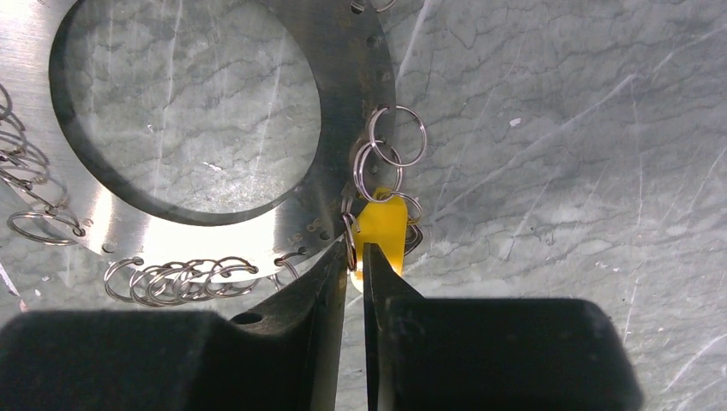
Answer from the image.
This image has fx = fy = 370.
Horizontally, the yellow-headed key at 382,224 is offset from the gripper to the right.
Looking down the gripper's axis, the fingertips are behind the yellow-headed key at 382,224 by 7 mm.
